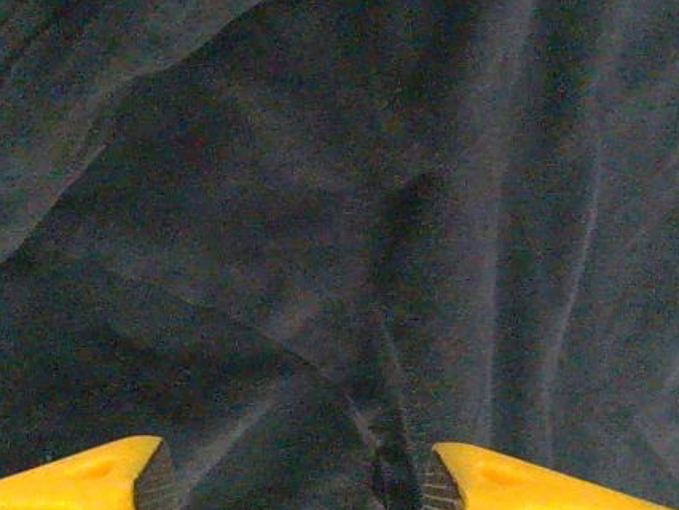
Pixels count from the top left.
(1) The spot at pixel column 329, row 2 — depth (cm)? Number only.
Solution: 17
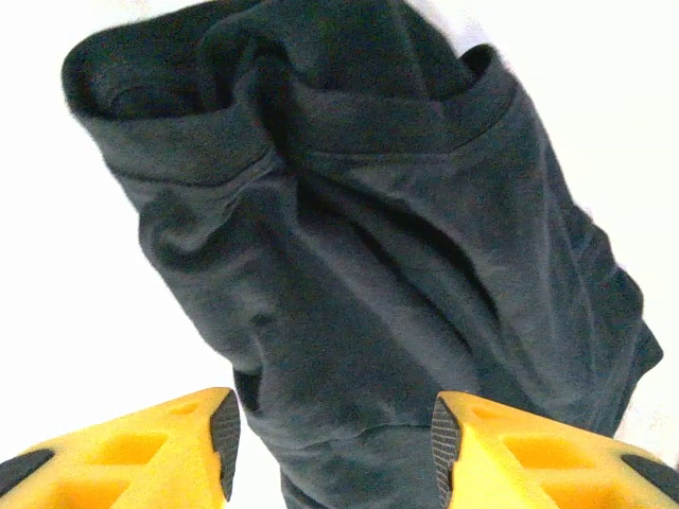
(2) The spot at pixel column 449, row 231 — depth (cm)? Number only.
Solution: 16
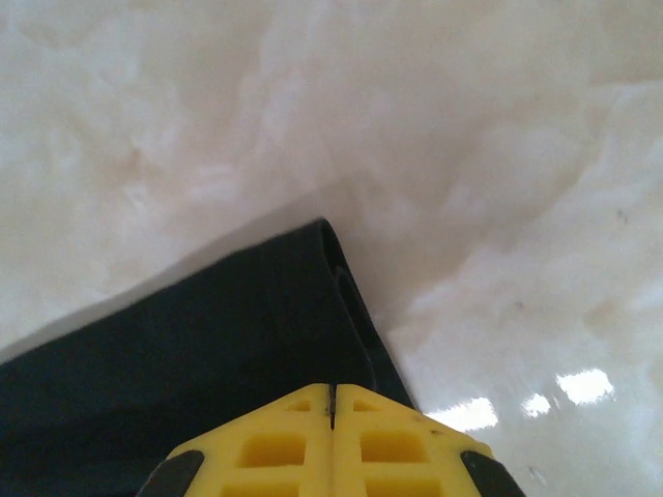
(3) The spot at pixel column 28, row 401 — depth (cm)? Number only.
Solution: 16
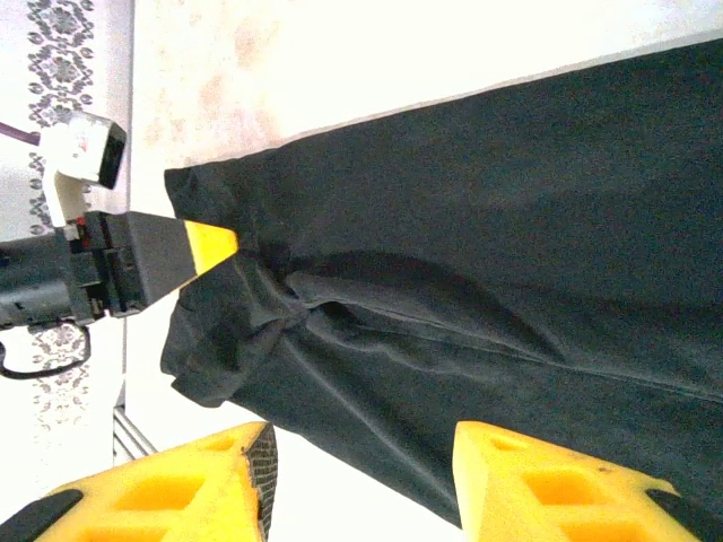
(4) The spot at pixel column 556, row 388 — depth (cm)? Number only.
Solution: 21
